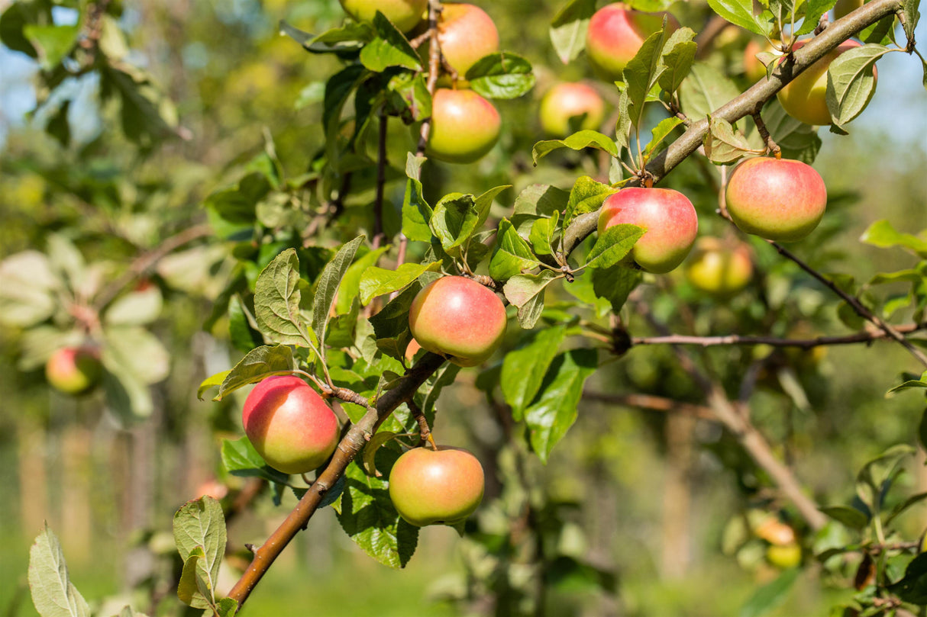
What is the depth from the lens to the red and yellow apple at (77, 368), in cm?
293.8
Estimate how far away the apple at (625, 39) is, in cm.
186.7
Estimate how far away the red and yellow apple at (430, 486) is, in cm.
167.2
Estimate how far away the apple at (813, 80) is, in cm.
172.0
